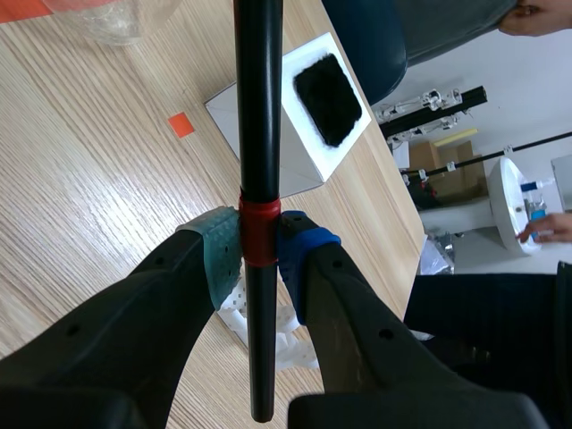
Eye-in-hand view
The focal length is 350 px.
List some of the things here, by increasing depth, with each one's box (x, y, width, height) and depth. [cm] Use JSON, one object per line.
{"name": "orange square", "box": [168, 113, 26, 25], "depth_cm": 30.5}
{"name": "white box", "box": [206, 33, 165, 164], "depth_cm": 31.7}
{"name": "dark blue chair", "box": [323, 0, 85, 105], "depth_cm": 60.0}
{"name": "clear plastic bag", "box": [419, 234, 36, 41], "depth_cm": 202.3}
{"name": "white sink", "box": [487, 157, 55, 99], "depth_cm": 205.6}
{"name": "white box", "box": [391, 141, 19, 29], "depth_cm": 234.0}
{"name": "cardboard box", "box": [410, 141, 78, 64], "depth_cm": 234.7}

